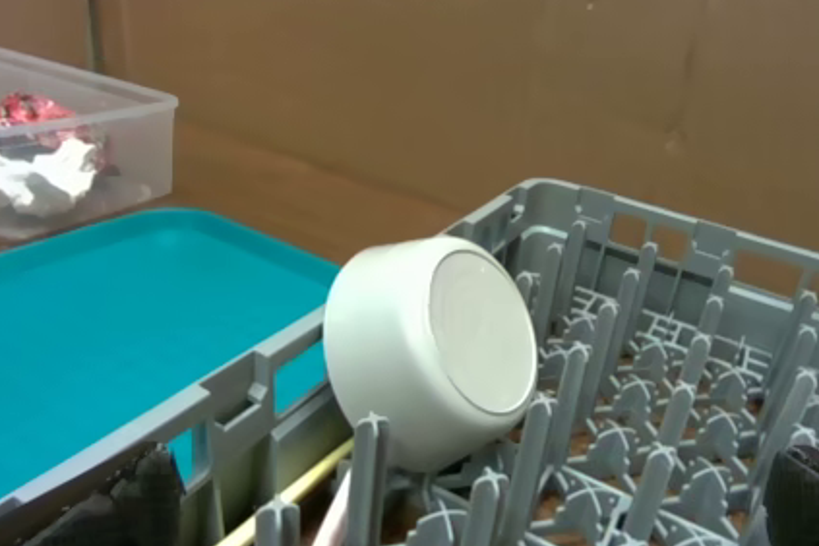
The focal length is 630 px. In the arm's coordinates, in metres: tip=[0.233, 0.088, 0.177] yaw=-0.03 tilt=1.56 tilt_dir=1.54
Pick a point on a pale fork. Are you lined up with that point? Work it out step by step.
Pale fork: pixel (324, 541)
Spot straight below the gripper: below the image
Gap right in the image: about -0.040 m
Gap up in the image: about 0.112 m
Image right, in the arm's axes = (cos(yaw), sin(yaw)) = (cos(-0.03), sin(-0.03)) = (1.000, -0.030)
Image up, in the arm's axes = (-sin(yaw), cos(yaw)) = (0.030, 1.000)
Move = gap right * image right + gap up * image up = -0.040 * (1.000, -0.030) + 0.112 * (0.030, 1.000) = (-0.037, 0.113) m
Goal = tip + move = (0.233, 0.088) + (-0.037, 0.113) = (0.196, 0.201) m
Distance to move = sqrt((-0.037)^2 + 0.113^2) = 0.119 m
Lined up (within 0.02 m)? 0.119 >= 0.02, so no
